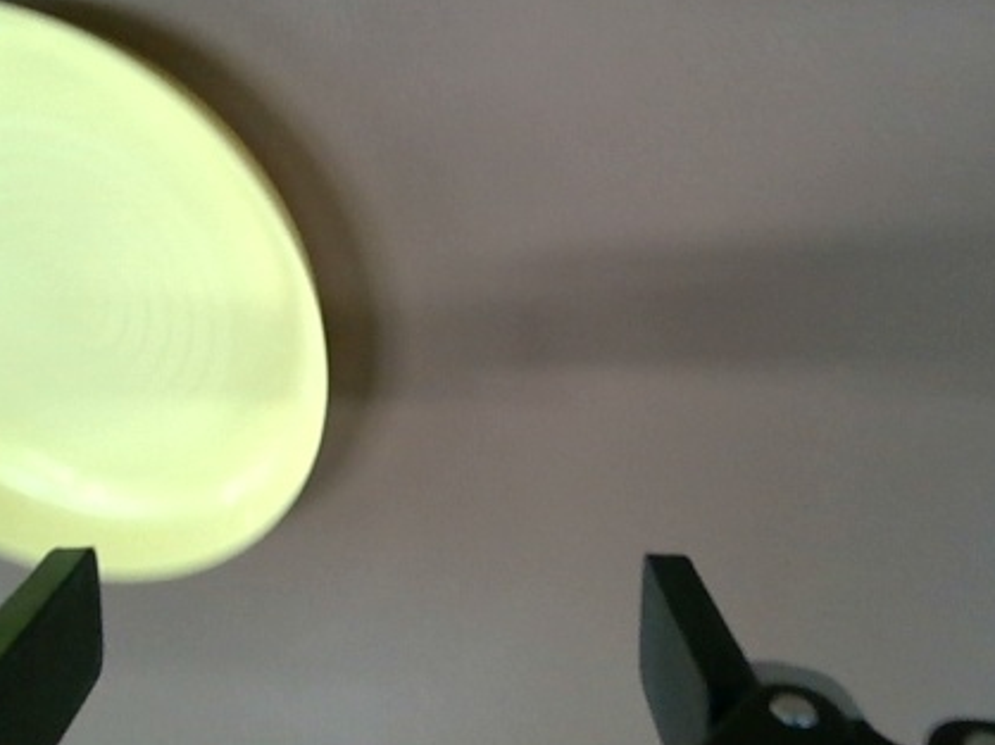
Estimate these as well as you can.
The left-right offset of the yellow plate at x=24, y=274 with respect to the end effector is eleven centimetres to the left.
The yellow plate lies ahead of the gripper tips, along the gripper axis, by eleven centimetres.
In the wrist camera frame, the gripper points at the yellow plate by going up.
